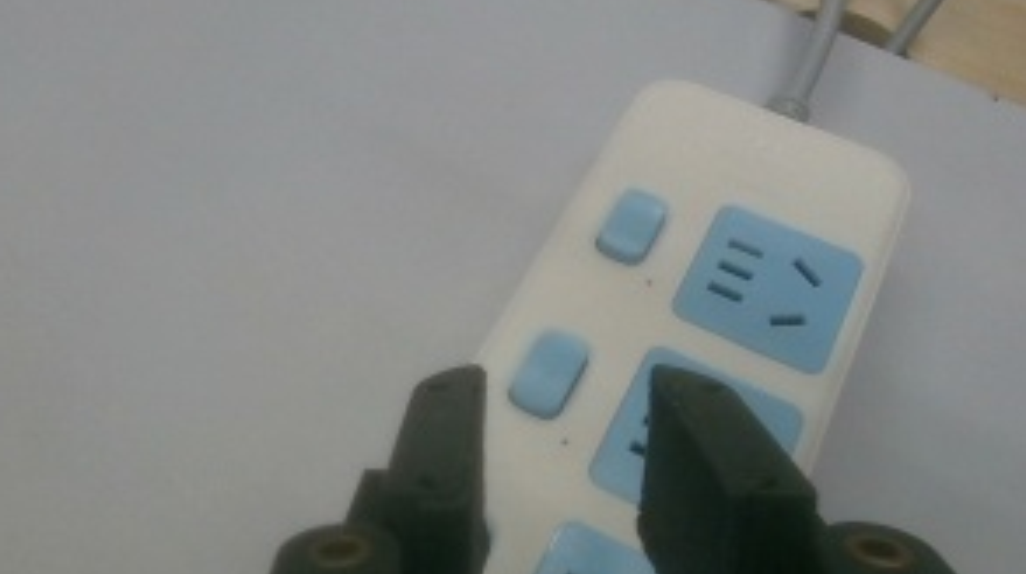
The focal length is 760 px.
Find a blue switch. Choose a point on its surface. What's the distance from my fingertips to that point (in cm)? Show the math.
Where the fingertips would meet: at (559, 421), depth ≈ 11.2 cm
Blue switch: at (544, 376), depth ≈ 15.9 cm
Forward = object depth − fingertip depth = 15.9 − 11.2 = 4.7 cm
Right of the fingertips ≈ 0.1 cm
Down from the fingertips ≈ -0.7 cm
Distance = √(forward² + right² + down²) = √(4.7² + 0.1² + (-0.7)²) = 4.8 cm
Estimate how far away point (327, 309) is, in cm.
20.1
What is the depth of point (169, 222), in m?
0.21
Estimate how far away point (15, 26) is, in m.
0.24
